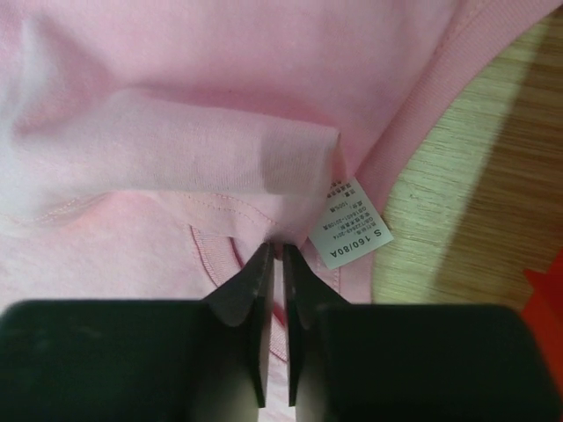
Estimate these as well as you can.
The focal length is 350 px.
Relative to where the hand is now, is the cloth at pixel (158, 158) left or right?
Left
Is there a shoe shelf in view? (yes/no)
No
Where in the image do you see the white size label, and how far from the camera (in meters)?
(349, 233), 0.14m
